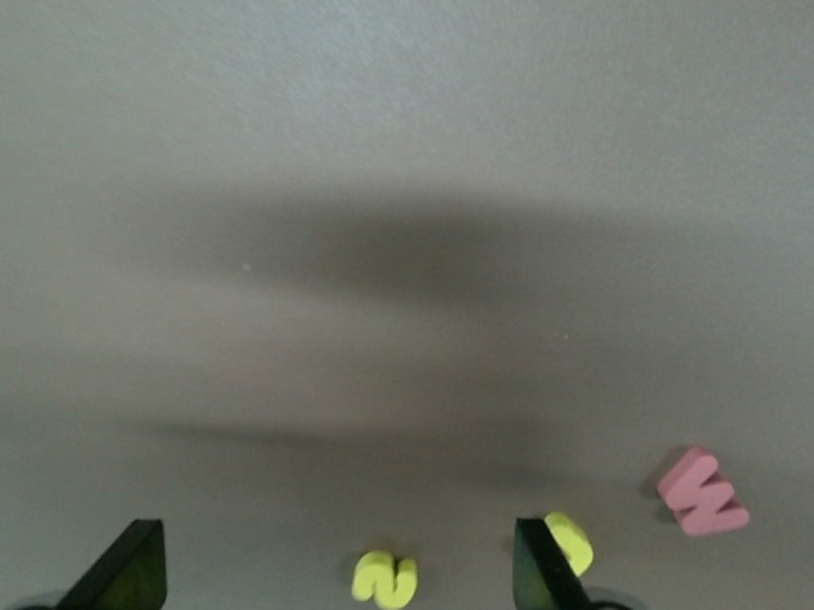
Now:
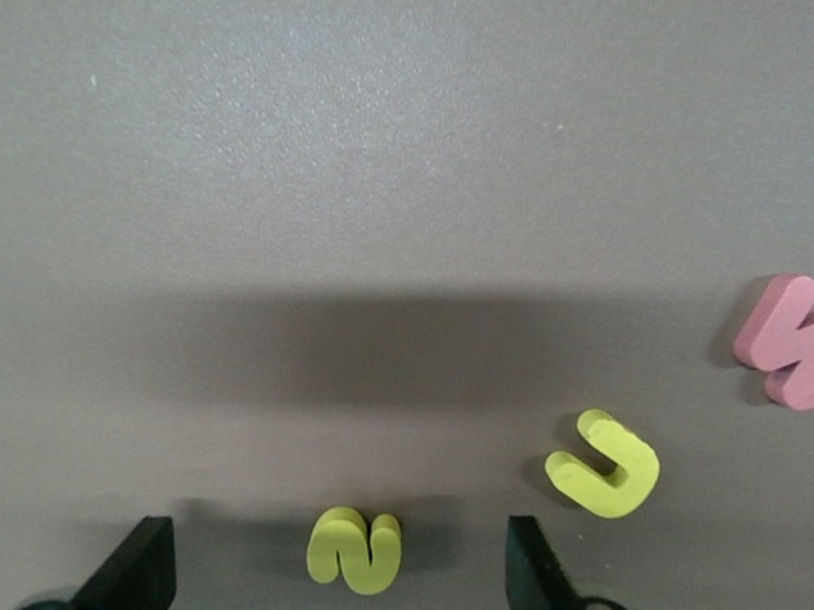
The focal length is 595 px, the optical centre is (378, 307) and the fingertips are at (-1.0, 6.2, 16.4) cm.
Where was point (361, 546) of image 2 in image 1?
[390, 580]
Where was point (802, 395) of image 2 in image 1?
[694, 527]
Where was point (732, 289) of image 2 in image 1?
[662, 452]
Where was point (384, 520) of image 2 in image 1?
[407, 564]
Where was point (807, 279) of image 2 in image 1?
[711, 457]
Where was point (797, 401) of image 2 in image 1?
[691, 530]
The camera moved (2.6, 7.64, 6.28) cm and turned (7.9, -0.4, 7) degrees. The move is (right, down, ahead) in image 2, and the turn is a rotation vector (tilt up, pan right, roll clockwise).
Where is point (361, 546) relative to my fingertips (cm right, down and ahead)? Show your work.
In image 1: (390, 580)
Lens distortion: small
Without the rotation = (390, 580) rotated by (-7.9, 0.4, -7) degrees = (436, 682)
Shift in y = 682 - 546 = 136 px
Pixels from centre = 682 - 307 = 375 px
Depth = (focal length * move down - pixels from centre * move ahead) / shift = (595 * 7.64 - 375 * 6.28) / 136 = (4545.8 - 2355) / 136 = 2190.8 / 136 = 16.1 cm
Right of the camera = (x - centre x) * depth / focal length = (361 - 378) * 16.1 / 595 = -0.5 cm
Down from the camera = (y - centre y) * depth / focal length = (546 - 307) * 16.1 / 595 = 6.5 cm
Offset = (right, down, depth) - fingertips = (-0.5, 6.5, 16.1) - (-1.0, 6.2, 16.4) = (0.5, 0.3, -0.3) cm
Would closing now pinch that exact spot? yes
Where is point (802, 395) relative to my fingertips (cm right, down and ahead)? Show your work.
In image 1: (694, 527)
Lens distortion: small
Without the rotation = (694, 527) rotated by (-7.9, 0.4, -7) degrees = (750, 582)
Shift in y = 582 - 395 = 187 px
Pixels from centre = 582 - 307 = 275 px
Depth = (focal length * move down - pixels from centre * move ahead) / shift = (595 * 7.64 - 275 * 6.28) / 187 = (4545.8 - 1727) / 187 = 2818.8 / 187 = 15.1 cm
Right of the camera = (x - centre x) * depth / focal length = (802 - 378) * 15.1 / 595 = 10.8 cm
Down from the camera = (y - centre y) * depth / focal length = (395 - 307) * 15.1 / 595 = 2.2 cm
Offset = (right, down, depth) - fingertips = (10.8, 2.2, 15.1) - (-1.0, 6.2, 16.4) = (11.8, -4.0, -1.3) cm
Would closing now pinch that exact spot? no
